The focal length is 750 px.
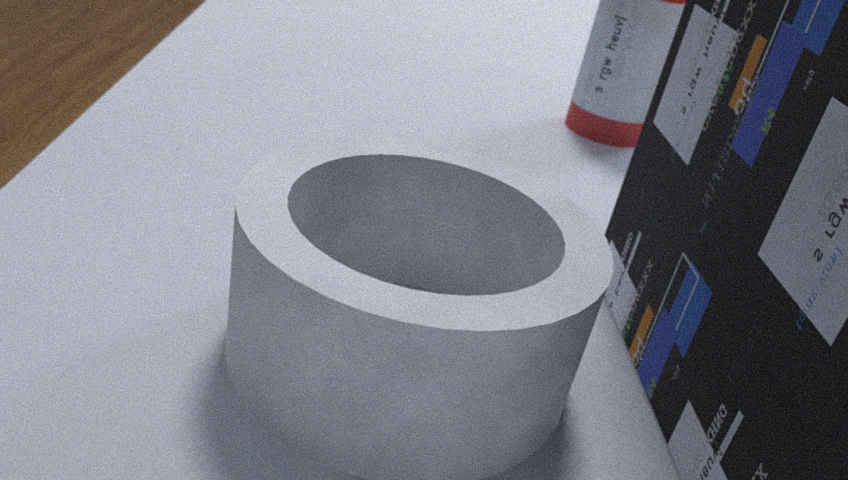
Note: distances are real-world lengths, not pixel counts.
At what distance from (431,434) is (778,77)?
0.396 feet

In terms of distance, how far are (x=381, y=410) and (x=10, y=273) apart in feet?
0.426

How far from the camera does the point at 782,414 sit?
0.534 feet

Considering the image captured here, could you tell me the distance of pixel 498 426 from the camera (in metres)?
0.181

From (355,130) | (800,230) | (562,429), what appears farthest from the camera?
(355,130)

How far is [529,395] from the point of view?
18.1 centimetres

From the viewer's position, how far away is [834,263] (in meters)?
0.153

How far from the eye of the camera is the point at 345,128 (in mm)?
372

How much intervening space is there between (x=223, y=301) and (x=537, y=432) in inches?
4.10

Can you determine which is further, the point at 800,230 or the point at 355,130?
the point at 355,130

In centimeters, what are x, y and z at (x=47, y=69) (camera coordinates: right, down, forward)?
(-125.7, -56.9, 250.9)

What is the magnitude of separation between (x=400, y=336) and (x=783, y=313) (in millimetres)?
86

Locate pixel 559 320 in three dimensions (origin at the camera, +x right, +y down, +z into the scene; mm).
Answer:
(31, 18, 172)

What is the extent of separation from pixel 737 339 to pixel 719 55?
0.084 metres

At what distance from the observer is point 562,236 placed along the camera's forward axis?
209mm

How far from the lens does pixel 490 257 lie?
0.800ft

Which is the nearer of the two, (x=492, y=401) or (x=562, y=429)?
(x=492, y=401)

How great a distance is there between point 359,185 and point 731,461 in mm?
130

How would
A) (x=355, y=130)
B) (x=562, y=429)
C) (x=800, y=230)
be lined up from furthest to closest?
(x=355, y=130), (x=562, y=429), (x=800, y=230)

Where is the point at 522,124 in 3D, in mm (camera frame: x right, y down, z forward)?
(56, -65, 425)

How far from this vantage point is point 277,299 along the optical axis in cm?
17.2

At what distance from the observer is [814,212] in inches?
6.38

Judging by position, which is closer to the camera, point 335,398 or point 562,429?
point 335,398
